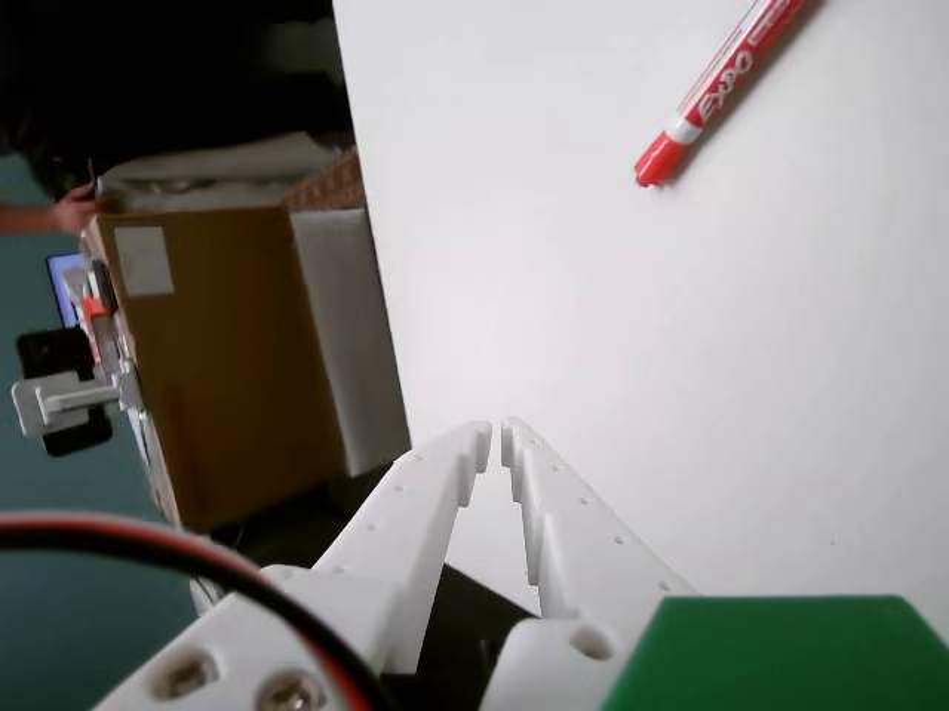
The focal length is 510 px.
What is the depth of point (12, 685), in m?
2.77
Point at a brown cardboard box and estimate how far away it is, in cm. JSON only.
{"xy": [209, 282], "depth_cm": 74.1}
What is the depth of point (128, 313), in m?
0.69
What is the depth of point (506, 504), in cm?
49.9
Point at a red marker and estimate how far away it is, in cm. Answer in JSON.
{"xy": [679, 137], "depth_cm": 24.5}
